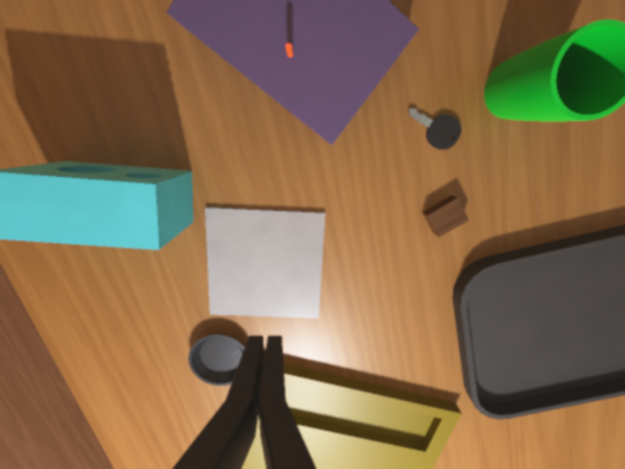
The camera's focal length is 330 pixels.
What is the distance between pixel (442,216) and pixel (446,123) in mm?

76mm

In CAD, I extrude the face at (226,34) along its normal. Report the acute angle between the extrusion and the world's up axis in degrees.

0°

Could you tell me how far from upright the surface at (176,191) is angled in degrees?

0°

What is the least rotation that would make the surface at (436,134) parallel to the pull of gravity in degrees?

90°

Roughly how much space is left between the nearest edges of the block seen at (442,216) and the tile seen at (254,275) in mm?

87mm

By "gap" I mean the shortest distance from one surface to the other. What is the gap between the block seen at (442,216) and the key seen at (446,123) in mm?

41mm

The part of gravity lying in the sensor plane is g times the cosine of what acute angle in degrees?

73°

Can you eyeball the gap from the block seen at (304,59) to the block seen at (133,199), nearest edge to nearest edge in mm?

89mm

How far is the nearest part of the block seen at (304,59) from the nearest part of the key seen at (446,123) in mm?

35mm

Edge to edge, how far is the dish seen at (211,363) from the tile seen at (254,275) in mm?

18mm

